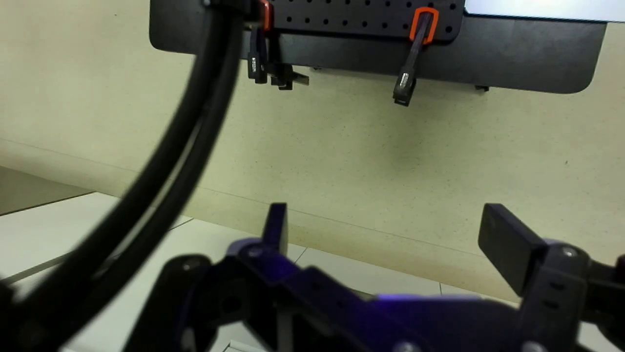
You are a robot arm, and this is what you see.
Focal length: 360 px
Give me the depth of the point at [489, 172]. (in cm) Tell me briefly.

Looks like 112.3 centimeters.

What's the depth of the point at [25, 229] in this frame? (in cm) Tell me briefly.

Maybe 106.6 centimeters.

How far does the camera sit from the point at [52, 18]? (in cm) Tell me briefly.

Close to 136.5 centimeters.

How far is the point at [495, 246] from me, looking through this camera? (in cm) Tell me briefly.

About 14.8 centimeters.

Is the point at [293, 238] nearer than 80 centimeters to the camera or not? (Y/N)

N

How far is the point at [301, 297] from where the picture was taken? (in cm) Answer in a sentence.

The point at [301, 297] sits about 8.7 centimeters away.

